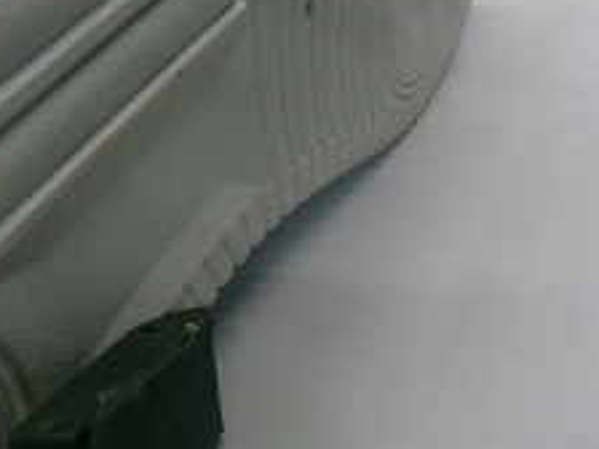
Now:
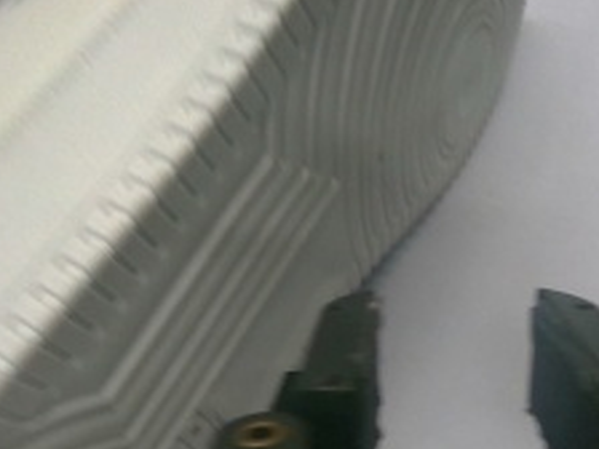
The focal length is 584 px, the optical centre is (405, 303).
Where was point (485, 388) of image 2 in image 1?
[465, 366]
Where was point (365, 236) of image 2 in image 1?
[289, 143]
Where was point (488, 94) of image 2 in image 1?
[443, 42]
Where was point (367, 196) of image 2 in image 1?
[293, 76]
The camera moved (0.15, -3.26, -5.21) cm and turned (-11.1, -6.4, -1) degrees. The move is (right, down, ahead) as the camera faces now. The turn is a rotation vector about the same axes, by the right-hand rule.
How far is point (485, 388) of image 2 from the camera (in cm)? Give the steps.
In image 1: (465, 366)
Lens distortion: small
Corrected for the turn = (465, 366) rotated by (11.1, 6.4, 1) degrees = (532, 254)
Shift in y = 254 - 388 = -134 px
Pixels from centre = 254 - 303 = -49 px
Depth = (focal length * move down - pixels from centre * move ahead) / shift = (584 * (-3.26) - (-49) * (-5.21)) / (-134) = (-1903.84 - 255.29) / (-134) = -2159.13 / (-134) = 16.1 cm
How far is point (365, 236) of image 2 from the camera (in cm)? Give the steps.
In image 1: (289, 143)
Lens distortion: small
Corrected for the turn = (289, 143) rotated by (11.1, 6.4, 1) degrees = (354, 15)
Shift in y = 15 - 236 = -221 px
Pixels from centre = 15 - 303 = -288 px
Depth = (focal length * move down - pixels from centre * move ahead) / shift = (584 * (-3.26) - (-288) * (-5.21)) / (-221) = (-1903.84 - 1500.48) / (-221) = -3404.32 / (-221) = 15.4 cm
